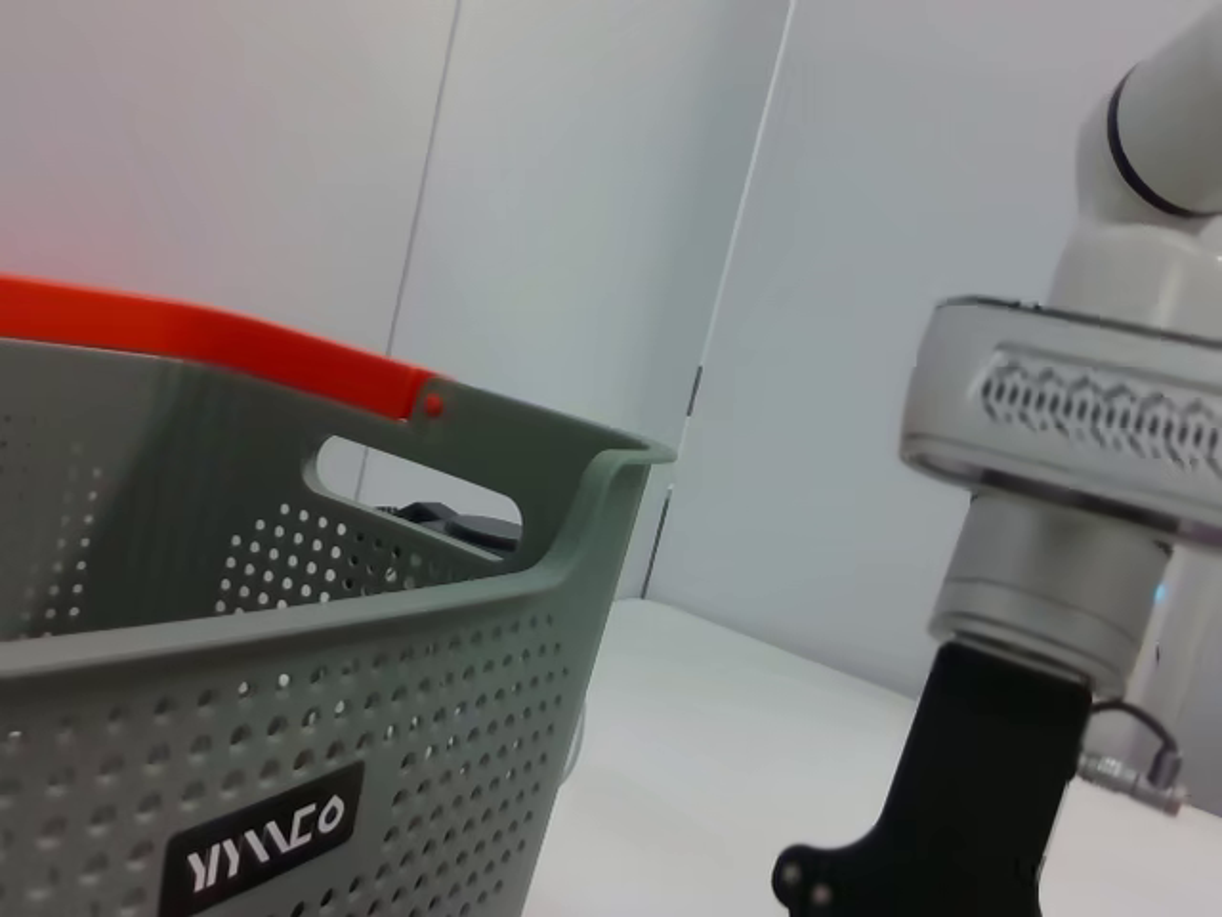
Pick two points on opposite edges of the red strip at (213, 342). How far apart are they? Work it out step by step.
Physical size ≈ 2.4 cm
Edges: (209, 363), (221, 309)
Size in pixels = √((221 - 209)² + (363 - 309)²) = 55 px
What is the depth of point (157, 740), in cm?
22.9
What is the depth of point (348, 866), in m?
0.29
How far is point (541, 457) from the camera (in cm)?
44.1
